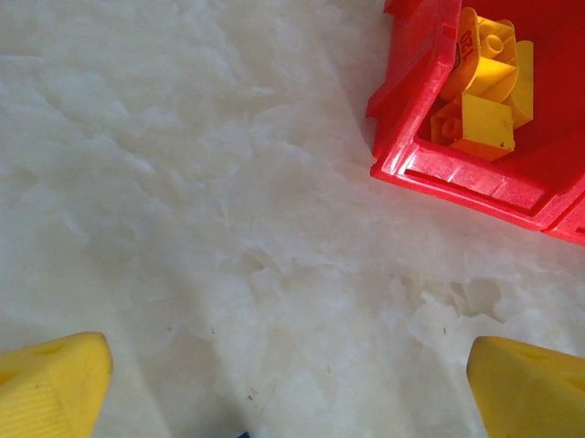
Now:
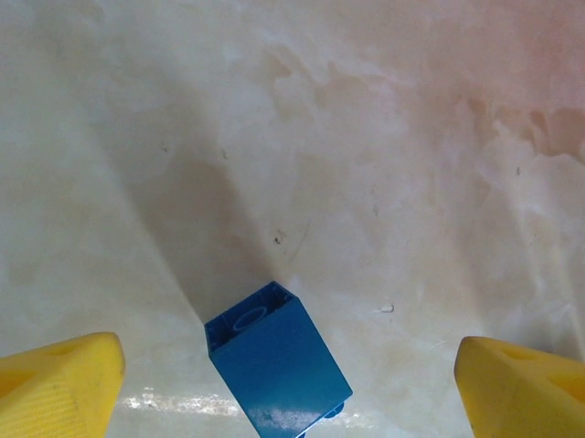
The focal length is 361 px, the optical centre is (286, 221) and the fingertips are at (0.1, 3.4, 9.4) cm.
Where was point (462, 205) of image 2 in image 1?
[400, 362]
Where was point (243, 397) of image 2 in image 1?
out of view
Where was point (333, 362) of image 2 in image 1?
out of view
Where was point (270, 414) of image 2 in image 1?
out of view
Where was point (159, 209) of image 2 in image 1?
[161, 376]
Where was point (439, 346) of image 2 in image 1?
out of view
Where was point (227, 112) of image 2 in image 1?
[216, 299]
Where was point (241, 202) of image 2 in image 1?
[224, 367]
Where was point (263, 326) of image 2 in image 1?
out of view
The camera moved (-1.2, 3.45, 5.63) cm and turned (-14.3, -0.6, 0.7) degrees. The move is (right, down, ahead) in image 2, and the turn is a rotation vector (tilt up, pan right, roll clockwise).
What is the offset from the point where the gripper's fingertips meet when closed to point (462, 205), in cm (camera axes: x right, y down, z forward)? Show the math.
Same point in image 1: (400, 362)
Lens distortion: small
With the camera's turn undone = (400, 362) rotated by (14.3, 0.6, -0.7) degrees = (398, 265)
Parallax in x = 398 - 462 = -64 px
Pixels from centre = 398 - 286 = 112 px
Depth = (focal length × move right - pixels from centre × move ahead) / parallax = (361 × (-1.2) - 112 × 5.63) / (-64) = (-433.2 - 630.56) / (-64) = -1063.76 / (-64) = 16.6 cm
Right of the camera = (x - centre x) × depth / focal length = (462 - 286) × 16.6 / 361 = 8.1 cm
Down from the camera = (y - centre y) × depth / focal length = (205 - 221) × 16.6 / 361 = -0.7 cm
From the fingertips = (right, down, depth) - fingertips = (8.1, -0.7, 16.6) - (0.1, 3.4, 9.4) = (8.0, -4.1, 7.2) cm
Is that point where the fingertips would close? no
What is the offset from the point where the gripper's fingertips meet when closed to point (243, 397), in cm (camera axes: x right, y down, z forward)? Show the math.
Same point in image 1: out of view, so can't triangulate
Estimated depth ≈ 10.6 cm
Right of the camera = (x - centre x) × depth / focal length = (243 - 286) × 10.6 / 361 = -1.3 cm
Down from the camera = (y - centre y) × depth / focal length = (397 - 221) × 10.6 / 361 = 5.2 cm
From the fingertips = (right, down, depth) - fingertips = (-1.3, 5.2, 10.6) - (0.1, 3.4, 9.4) = (-1.4, 1.8, 1.2) cm
Is that point where the fingertips would close? no
